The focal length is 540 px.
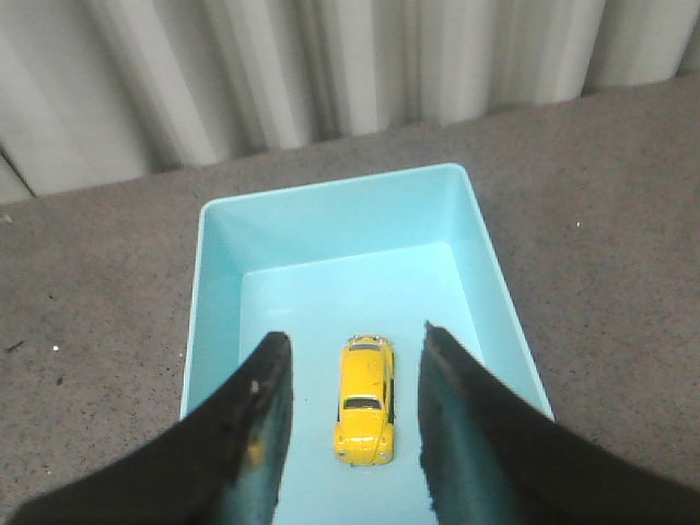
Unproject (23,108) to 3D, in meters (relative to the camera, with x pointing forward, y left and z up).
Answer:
(0.525, 0.316, 0.127)

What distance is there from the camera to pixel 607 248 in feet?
1.714

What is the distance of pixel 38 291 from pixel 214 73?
0.938 feet

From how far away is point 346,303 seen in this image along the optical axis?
506 millimetres

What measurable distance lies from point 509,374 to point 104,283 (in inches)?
15.79

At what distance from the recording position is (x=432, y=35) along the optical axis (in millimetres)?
578

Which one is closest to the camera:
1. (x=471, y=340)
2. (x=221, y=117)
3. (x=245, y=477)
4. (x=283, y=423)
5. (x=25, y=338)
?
(x=245, y=477)

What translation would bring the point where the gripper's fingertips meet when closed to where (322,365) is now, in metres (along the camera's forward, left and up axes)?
(0.357, 0.025, -0.077)

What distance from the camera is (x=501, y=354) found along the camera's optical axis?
0.408 metres

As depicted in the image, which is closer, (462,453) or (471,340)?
(462,453)

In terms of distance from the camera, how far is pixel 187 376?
1.202 ft

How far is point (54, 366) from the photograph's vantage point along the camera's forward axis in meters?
0.497

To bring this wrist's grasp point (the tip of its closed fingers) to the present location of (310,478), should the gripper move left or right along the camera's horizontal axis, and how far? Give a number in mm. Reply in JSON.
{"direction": "left", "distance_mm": 31}

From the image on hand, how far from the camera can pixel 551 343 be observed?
18.40 inches

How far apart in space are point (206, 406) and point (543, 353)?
0.432m

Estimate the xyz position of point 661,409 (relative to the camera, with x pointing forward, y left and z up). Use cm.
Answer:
(42.5, -24.2, -13.2)

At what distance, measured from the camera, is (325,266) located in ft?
1.746

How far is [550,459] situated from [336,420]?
401mm

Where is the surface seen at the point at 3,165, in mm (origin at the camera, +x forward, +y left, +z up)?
(583, 371, 80)

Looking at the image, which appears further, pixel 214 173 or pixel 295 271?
pixel 214 173

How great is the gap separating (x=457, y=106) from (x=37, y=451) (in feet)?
1.790

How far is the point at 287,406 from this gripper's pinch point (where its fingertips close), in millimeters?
15

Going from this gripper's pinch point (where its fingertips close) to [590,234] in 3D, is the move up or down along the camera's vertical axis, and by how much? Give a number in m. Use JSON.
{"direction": "up", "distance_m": 0.039}

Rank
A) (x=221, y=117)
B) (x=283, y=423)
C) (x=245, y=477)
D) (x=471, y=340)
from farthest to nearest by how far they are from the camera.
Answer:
(x=221, y=117) → (x=471, y=340) → (x=283, y=423) → (x=245, y=477)

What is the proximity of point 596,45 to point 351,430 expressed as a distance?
20.21 inches

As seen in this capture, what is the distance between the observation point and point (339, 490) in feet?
1.350
